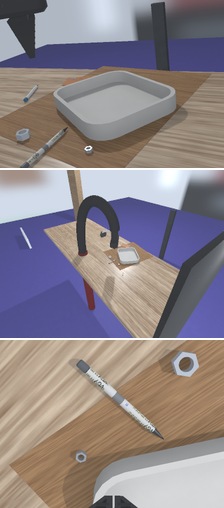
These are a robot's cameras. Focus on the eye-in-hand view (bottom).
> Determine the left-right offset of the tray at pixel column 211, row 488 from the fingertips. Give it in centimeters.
For the tray at pixel column 211, row 488: 9.7 centimeters right.
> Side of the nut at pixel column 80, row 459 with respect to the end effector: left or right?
Left!
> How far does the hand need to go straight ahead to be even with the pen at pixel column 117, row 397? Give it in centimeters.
12.9 centimeters from the fingertips.
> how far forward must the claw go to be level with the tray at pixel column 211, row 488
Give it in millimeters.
About 136 millimeters along the axis.
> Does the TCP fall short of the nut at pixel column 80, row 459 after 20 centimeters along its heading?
No.
